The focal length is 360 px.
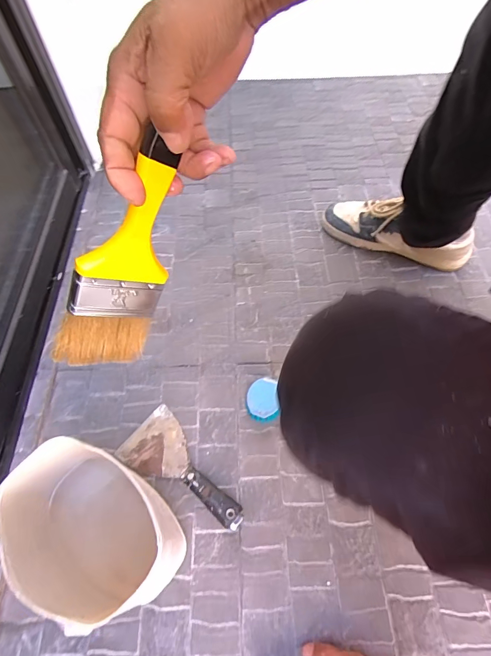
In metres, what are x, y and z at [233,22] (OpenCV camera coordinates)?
(-0.007, -0.178, 0.208)

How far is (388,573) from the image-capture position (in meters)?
0.461

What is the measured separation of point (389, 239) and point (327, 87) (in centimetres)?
65.2

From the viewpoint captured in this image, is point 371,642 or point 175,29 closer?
point 175,29

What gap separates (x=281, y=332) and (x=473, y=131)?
38.9 cm

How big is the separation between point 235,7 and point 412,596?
2.021 feet

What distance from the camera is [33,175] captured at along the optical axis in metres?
0.837

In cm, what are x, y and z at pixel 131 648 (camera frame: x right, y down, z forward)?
(-13.9, 38.7, 43.2)

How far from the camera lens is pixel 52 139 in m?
0.716

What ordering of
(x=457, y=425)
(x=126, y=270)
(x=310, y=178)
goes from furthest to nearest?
(x=310, y=178) > (x=126, y=270) > (x=457, y=425)

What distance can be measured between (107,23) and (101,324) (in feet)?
2.987

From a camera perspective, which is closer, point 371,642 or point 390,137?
point 371,642

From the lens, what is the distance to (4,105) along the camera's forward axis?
0.851 m

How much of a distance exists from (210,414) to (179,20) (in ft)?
1.588

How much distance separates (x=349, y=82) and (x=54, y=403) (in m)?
1.156

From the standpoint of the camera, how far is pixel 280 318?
0.654 m

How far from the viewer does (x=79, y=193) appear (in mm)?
807

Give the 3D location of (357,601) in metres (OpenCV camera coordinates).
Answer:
(0.141, 0.343, 0.449)

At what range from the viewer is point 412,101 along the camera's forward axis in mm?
1007

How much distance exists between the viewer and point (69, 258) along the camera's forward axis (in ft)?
2.387

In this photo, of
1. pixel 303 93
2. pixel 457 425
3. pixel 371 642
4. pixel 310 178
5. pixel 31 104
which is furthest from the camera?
pixel 303 93

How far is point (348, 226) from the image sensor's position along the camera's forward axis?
708 mm

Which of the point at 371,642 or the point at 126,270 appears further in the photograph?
the point at 371,642
